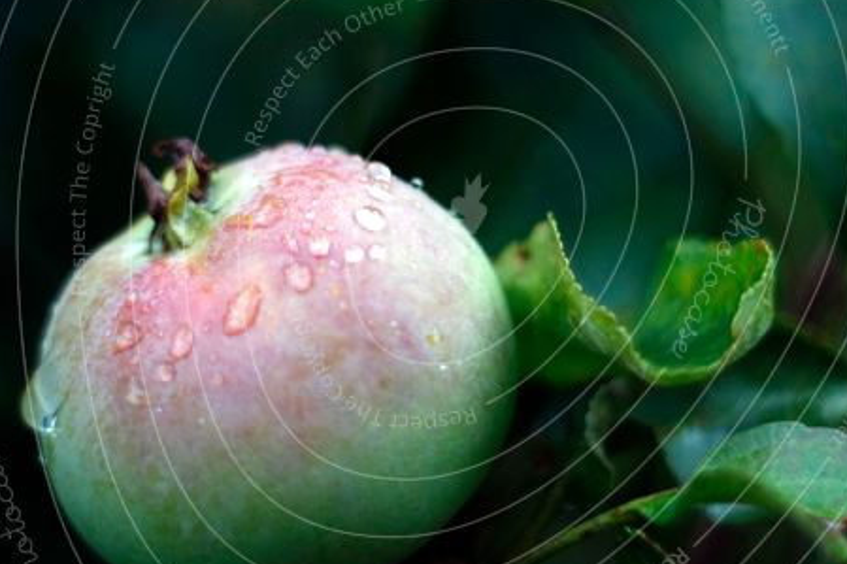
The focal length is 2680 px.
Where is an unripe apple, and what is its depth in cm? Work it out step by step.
Pixel: (274, 376)
Edges: (63, 508), (481, 251)
Size in pixels = sqrt((481 - 63)**2 + (508 - 251)**2) = 491 px
Physical size ~ 4.8 cm
Distance from the camera = focal length * physical size / size in pixels = 2680 * 4.8 / 491 = 26.2 cm
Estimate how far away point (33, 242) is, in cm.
31.9
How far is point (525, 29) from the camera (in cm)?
31.8
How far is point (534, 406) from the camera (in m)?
0.281
